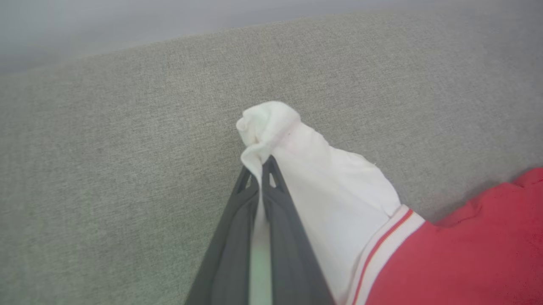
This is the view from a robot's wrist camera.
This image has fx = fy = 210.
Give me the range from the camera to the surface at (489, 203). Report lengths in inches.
6.5 in.
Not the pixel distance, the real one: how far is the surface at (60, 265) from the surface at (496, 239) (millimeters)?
324 mm.
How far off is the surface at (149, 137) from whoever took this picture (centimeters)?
16.5 cm.
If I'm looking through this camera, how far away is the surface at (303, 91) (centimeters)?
19.1 cm.
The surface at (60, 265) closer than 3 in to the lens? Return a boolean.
False
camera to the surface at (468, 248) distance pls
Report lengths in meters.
0.150 m.
